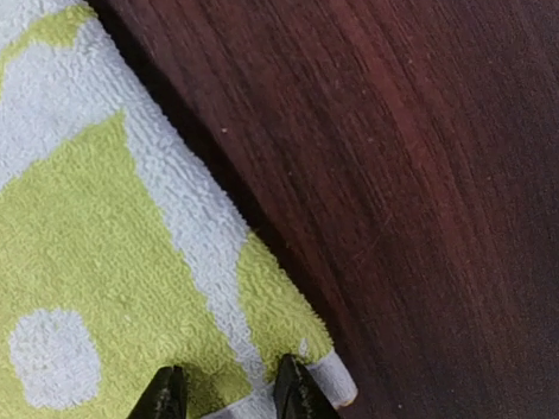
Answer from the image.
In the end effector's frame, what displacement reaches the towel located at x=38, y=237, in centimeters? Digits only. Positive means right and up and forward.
(-5, 3, 2)

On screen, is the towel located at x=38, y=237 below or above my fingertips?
above

